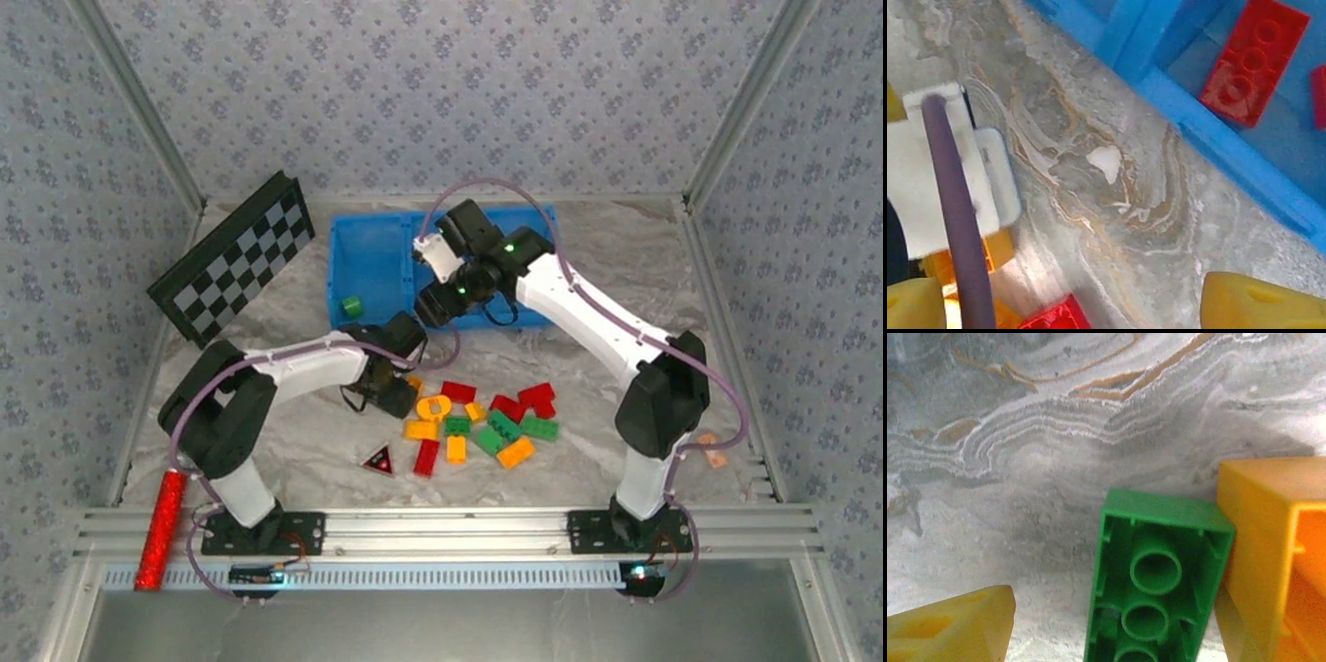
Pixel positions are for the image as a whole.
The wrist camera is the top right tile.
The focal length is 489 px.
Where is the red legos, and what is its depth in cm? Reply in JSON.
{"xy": [1254, 58], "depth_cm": 25.2}
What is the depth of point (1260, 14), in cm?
25.2
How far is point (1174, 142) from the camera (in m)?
0.277
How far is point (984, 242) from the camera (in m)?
0.264
